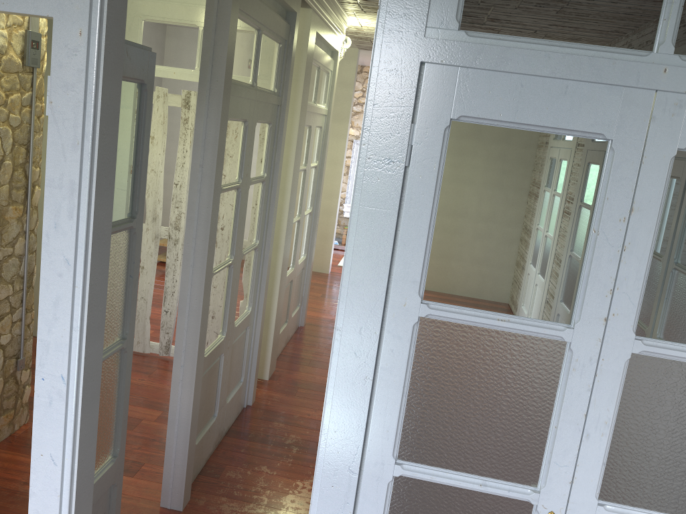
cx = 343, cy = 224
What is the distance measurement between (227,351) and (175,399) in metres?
0.62

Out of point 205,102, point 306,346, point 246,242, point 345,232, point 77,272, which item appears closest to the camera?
point 77,272

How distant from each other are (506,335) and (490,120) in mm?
520

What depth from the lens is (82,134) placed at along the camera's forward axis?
4.93 ft

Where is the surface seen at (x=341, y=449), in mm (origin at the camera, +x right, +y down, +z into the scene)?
(-4, 579, 1522)

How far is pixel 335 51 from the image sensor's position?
545 centimetres

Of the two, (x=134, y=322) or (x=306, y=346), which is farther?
(x=306, y=346)

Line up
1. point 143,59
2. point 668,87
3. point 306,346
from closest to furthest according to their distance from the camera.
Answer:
point 668,87
point 143,59
point 306,346

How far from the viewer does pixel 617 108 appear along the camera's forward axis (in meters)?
1.32

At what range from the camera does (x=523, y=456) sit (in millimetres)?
1484

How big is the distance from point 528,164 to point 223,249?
3.44 m

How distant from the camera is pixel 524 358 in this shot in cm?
145

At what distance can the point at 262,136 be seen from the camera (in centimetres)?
435

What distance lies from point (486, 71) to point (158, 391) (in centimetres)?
362

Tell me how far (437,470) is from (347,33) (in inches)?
219

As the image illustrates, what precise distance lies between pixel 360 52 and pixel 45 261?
6.95 metres

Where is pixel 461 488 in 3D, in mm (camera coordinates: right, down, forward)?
(303, 678, 1519)

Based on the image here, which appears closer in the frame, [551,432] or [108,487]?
[551,432]

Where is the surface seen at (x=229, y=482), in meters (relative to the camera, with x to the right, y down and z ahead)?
(-0.63, 1.43, 3.27)

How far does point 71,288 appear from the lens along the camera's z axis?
1564 millimetres

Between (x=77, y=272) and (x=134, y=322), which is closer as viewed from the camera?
(x=77, y=272)

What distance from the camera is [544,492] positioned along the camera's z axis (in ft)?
4.83

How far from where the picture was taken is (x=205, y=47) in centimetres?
263
